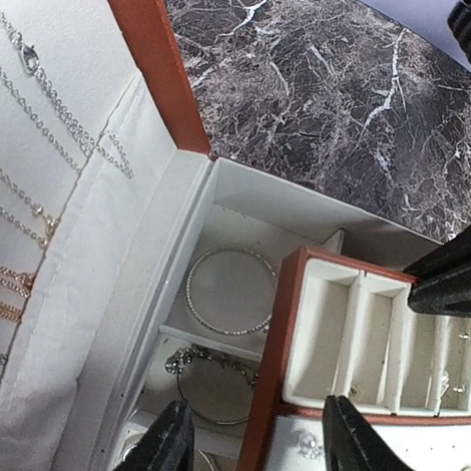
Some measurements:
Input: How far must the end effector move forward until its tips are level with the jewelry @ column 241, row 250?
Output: 13.4 centimeters
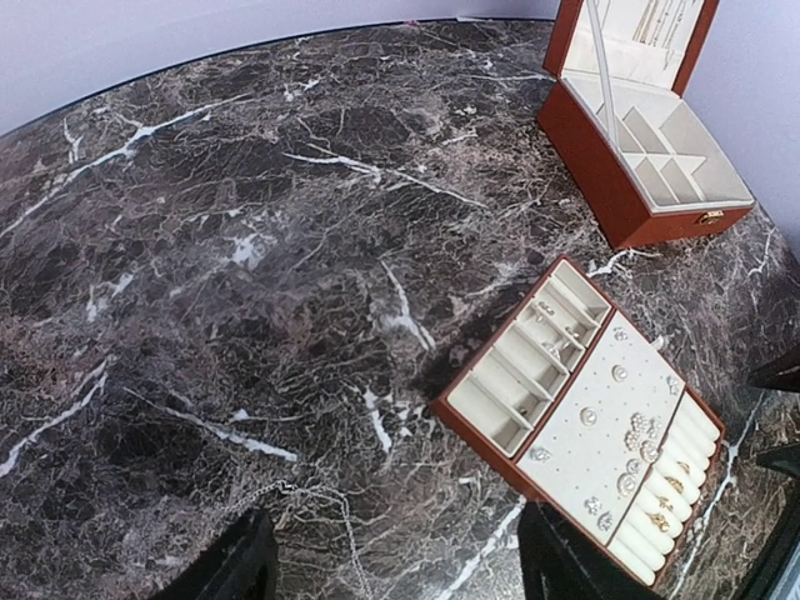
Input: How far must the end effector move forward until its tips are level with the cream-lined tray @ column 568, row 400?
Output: 14.8 centimeters
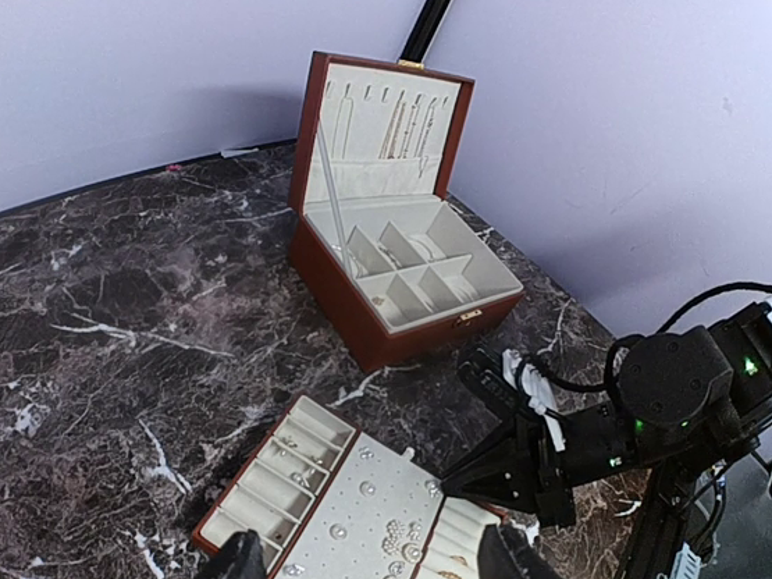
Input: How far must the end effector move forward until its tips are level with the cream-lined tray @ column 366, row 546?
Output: 15.5 centimeters
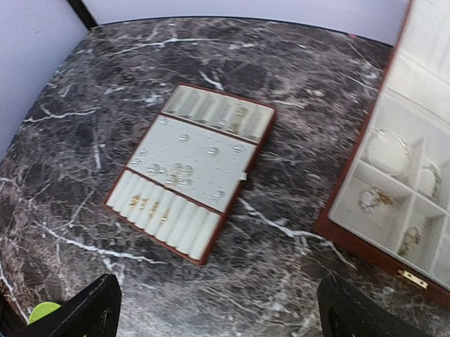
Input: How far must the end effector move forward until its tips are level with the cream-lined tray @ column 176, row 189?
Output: 17.9 centimeters
